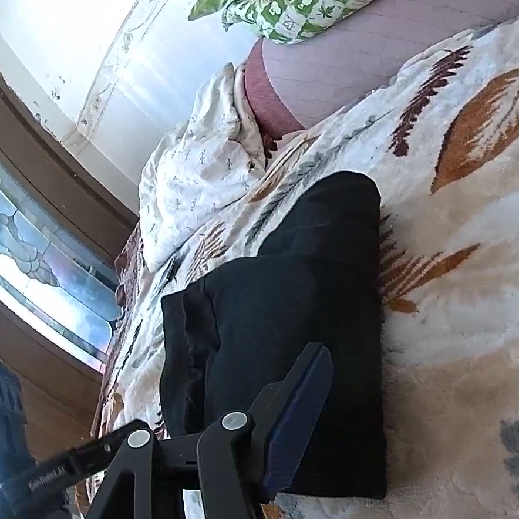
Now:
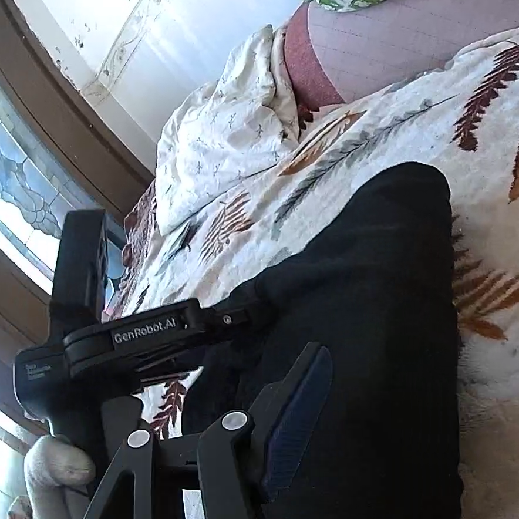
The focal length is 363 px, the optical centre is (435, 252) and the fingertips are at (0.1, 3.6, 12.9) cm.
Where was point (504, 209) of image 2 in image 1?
[426, 202]
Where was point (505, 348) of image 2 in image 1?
[416, 319]
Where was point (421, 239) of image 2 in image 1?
[350, 237]
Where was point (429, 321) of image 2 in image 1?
[362, 309]
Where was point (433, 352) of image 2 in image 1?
[363, 333]
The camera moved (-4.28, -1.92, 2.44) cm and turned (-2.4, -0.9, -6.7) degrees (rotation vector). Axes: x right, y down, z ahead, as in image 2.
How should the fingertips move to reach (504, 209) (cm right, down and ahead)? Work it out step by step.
Match in image 1: (426, 202)
Lens distortion: small
Without the rotation = (426, 202) rotated by (2.4, 0.9, 6.7) degrees = (438, 186)
Shift in x = 438 - 504 = -66 px
Pixels from centre = 438 - 435 = 3 px
Depth = (focal length * move right - pixels from centre * move ahead) / shift = (363 * (-4.28) - 3 * 2.44) / (-66) = (-1553.64 - 7.32) / (-66) = -1560.96 / (-66) = 23.7 cm
Right of the camera = (x - centre x) * depth / focal length = (504 - 435) * 23.7 / 363 = 4.5 cm
Down from the camera = (y - centre y) * depth / focal length = (209 - 252) * 23.7 / 363 = -2.8 cm
Offset = (right, down, depth) - fingertips = (4.5, -2.8, 23.7) - (0.1, 3.6, 12.9) = (4.4, -6.4, 10.8) cm
Between the fingers? no
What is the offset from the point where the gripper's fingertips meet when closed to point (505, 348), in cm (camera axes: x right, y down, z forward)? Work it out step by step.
Match in image 1: (416, 319)
Lens distortion: small
Without the rotation = (416, 319) rotated by (2.4, 0.9, 6.7) degrees = (415, 301)
Shift in x = 415 - 505 = -90 px
Pixels from centre = 415 - 435 = -20 px
Depth = (focal length * move right - pixels from centre * move ahead) / shift = (363 * (-4.28) - (-20) * 2.44) / (-90) = (-1553.64 - (-48.8)) / (-90) = -1504.84 / (-90) = 16.7 cm
Right of the camera: about 3.4 cm
Down from the camera: about 4.6 cm
Offset = (right, down, depth) - fingertips = (3.4, 4.6, 16.7) - (0.1, 3.6, 12.9) = (3.3, 1.0, 3.8) cm
Between the fingers? no
